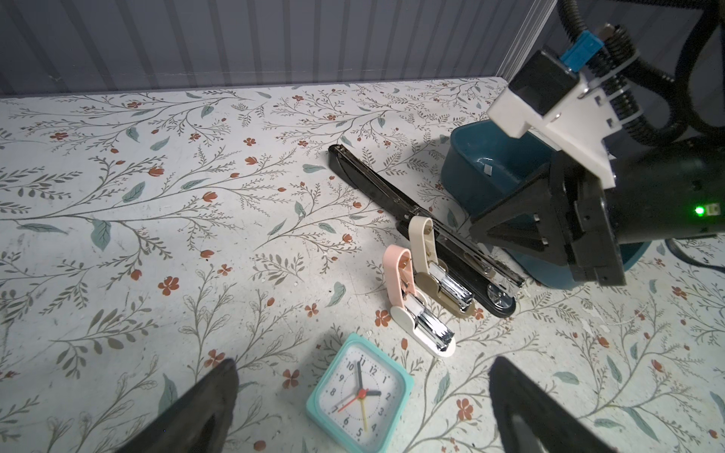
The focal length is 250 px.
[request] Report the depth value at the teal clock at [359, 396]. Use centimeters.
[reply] 18 centimeters
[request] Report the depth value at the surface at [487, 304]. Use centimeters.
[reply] 28 centimeters
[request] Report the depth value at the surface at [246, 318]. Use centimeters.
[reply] 23 centimeters
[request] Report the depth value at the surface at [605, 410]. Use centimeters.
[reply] 23 centimeters
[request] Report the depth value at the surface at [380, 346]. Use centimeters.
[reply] 23 centimeters
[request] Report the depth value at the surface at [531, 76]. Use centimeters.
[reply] 16 centimeters
